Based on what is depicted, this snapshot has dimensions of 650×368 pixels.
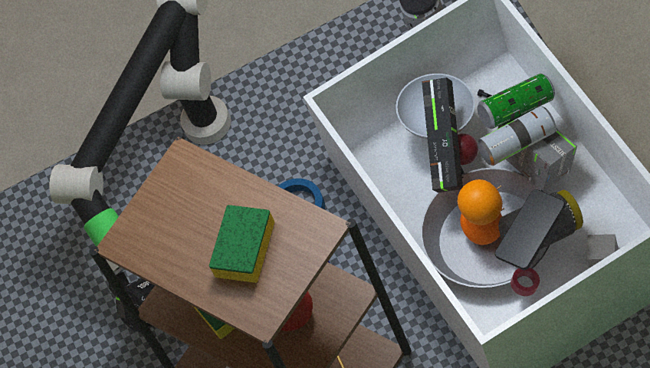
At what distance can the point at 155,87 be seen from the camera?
542.1 cm

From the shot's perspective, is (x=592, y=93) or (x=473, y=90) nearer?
(x=473, y=90)

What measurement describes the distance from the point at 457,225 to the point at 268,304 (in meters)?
0.642

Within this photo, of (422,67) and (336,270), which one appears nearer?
(336,270)

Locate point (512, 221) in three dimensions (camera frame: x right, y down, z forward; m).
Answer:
(0.322, 0.065, 4.131)

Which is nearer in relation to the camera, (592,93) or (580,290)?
(580,290)

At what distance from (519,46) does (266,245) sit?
2.570 ft

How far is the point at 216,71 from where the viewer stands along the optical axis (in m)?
5.407

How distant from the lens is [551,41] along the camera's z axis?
5.254 m

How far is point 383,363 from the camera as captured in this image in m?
4.201

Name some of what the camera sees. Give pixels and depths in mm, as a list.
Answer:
- can (516,100): 4211 mm

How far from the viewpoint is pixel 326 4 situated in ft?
17.819

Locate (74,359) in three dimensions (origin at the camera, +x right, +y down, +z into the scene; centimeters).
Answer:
(-45.4, 31.9, 435.2)

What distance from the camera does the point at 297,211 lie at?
383.9 centimetres

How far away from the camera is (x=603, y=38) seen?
5.229 m

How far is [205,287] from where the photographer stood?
3.807 metres

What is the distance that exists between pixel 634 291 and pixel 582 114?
328 millimetres

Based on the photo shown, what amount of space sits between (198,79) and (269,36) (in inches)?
42.43
